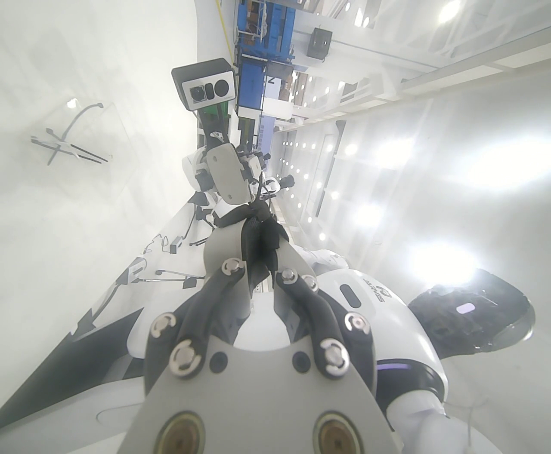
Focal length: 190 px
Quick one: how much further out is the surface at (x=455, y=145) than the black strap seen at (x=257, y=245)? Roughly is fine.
around 344 centimeters

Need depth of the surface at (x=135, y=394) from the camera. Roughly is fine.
around 33 centimeters

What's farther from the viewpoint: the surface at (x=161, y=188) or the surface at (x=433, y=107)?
the surface at (x=433, y=107)

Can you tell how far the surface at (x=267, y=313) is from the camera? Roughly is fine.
around 42 centimeters

